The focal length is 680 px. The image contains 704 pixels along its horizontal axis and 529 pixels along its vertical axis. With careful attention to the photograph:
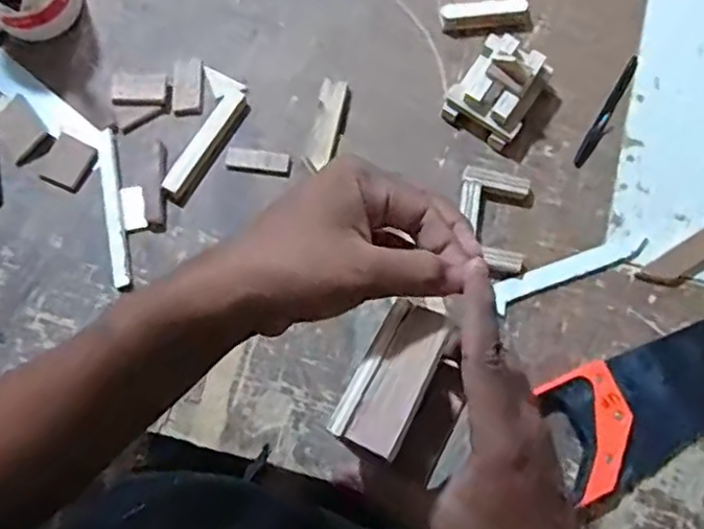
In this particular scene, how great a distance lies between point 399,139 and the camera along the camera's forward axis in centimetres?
73.1

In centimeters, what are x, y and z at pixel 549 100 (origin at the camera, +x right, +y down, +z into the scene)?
(21.6, -17.8, 73.9)

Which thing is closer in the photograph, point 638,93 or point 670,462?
point 670,462

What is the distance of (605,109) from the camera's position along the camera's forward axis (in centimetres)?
74.1

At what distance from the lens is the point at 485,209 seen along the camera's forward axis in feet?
2.33

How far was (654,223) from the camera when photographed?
2.320 ft

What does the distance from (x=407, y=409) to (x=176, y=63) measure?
55.9cm

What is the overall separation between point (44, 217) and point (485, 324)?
21.46 inches

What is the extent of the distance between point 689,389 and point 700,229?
0.17 metres

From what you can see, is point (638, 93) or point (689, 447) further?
point (638, 93)

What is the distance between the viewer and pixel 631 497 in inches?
25.14

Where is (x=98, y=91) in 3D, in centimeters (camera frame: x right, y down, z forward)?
(-27.5, -18.8, 73.8)

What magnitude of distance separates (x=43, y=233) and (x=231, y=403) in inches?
10.42

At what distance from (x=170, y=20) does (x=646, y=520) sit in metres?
0.71

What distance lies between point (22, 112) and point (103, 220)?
0.486 feet

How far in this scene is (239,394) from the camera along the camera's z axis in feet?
2.20

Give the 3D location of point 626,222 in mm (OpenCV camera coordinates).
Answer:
(286, -44, 709)

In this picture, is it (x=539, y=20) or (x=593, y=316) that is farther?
(x=539, y=20)

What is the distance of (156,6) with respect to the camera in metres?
0.77

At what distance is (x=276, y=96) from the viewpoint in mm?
737

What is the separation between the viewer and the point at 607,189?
2.363 feet
